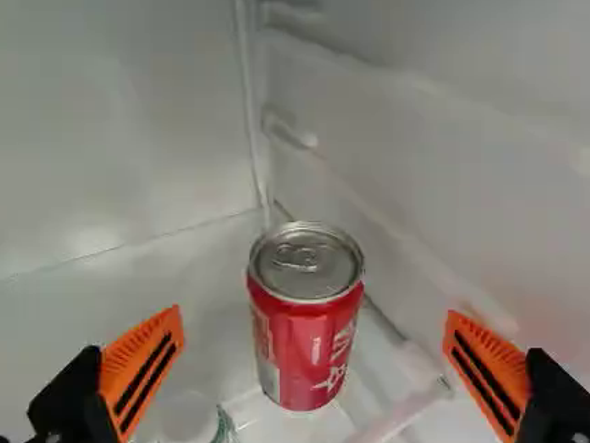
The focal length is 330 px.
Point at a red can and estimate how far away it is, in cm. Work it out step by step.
Position in the image: (306, 264)
Endpoints: (252, 316), (356, 316)
Span in pixels = 356 − 252 = 104 px
True span ≈ 4.8 cm
Depth = focal length × true span ÷ span in pixels = 330 × 4.8 ÷ 104 = 15.2 cm
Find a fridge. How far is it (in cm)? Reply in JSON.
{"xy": [495, 89], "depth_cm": 13.1}
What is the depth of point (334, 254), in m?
0.16
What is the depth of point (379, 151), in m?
0.20
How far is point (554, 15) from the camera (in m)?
0.11
